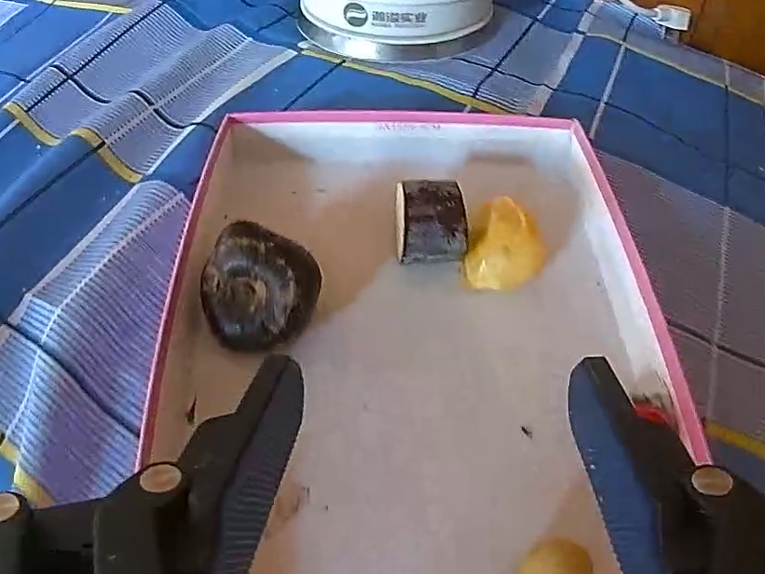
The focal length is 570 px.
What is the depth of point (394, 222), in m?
0.276
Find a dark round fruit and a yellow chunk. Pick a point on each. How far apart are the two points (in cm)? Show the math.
Dark round fruit: pixel (259, 284), depth ≈ 20.8 cm
Yellow chunk: pixel (504, 245), depth ≈ 23.6 cm
Difference across the image ≈ 9.6 cm
Depth difference = 23.6 − 20.8 = 2.8 cm
Straight-line distance = √(difference across the image² + depth difference²) = √(9.6² + 2.8²) = 10.0 cm
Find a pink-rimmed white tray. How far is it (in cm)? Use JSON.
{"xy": [581, 250], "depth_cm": 27.2}
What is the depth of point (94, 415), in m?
0.185
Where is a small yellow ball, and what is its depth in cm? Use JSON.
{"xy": [555, 570], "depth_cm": 14.9}
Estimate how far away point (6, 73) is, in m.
0.360
